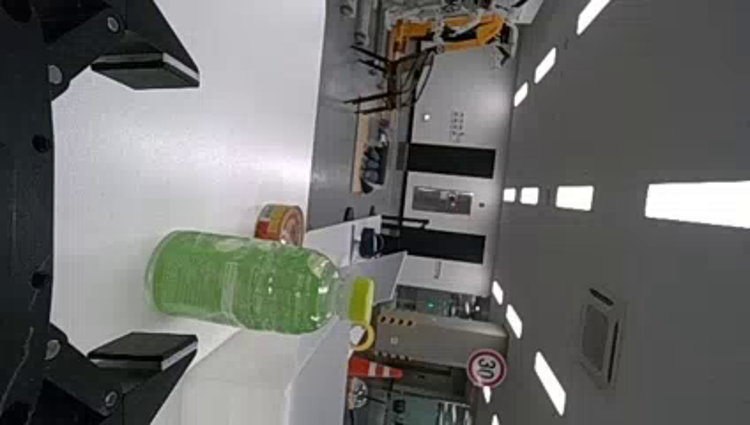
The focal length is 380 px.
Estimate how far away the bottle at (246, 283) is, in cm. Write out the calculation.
True span: about 15.3 cm
Edges: (148, 272), (371, 298)
Span in the image = sqrt((371 - 148)^2 + (298 - 272)^2) = 225 px
Distance from the camera = focal length * true span / span in the image = 380 * 15.3 / 225 = 25.8 cm
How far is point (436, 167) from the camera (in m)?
11.224
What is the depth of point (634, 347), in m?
3.128
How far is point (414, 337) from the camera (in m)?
8.332
